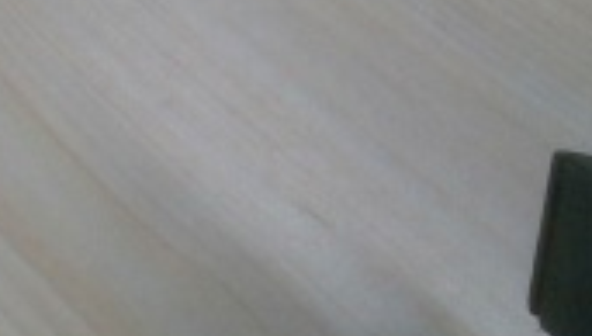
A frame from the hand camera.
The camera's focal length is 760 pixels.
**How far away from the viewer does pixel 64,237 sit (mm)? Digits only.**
138

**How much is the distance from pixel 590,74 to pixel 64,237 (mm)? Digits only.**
105

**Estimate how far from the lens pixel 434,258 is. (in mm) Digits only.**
139

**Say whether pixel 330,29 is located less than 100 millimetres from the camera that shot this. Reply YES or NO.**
NO

